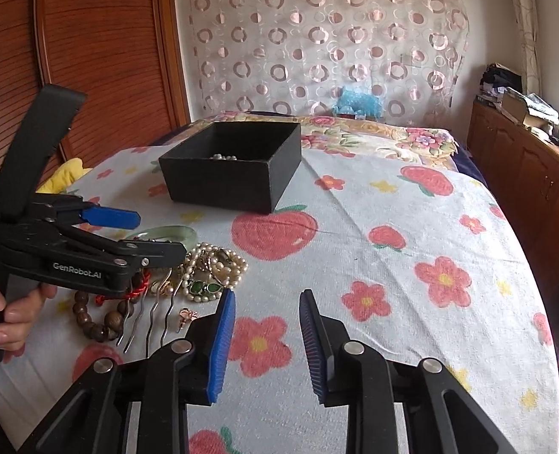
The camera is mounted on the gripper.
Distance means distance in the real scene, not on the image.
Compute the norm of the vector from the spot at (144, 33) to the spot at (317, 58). about 51.9 inches
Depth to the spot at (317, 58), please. about 68.6 inches
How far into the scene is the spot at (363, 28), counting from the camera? about 58.5 inches
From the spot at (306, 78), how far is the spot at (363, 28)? about 25.4 inches
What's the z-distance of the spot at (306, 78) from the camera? about 73.4 inches
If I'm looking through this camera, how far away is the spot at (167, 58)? about 44.1 inches
